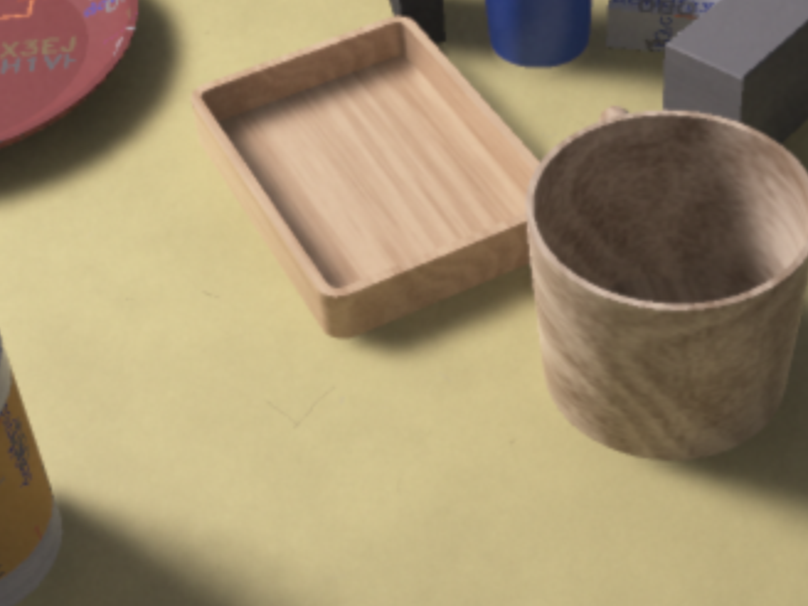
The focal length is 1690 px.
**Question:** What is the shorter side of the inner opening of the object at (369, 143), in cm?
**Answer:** 9.1

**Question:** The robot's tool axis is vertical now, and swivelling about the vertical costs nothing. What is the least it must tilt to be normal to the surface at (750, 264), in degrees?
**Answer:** 87

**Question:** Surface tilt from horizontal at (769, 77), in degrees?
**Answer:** 89

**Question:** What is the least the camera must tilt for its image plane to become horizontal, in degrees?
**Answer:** 44

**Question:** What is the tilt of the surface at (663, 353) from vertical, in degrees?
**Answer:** 3

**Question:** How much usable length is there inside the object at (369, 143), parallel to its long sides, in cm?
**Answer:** 12.8

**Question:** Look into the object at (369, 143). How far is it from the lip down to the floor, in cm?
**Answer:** 1.8

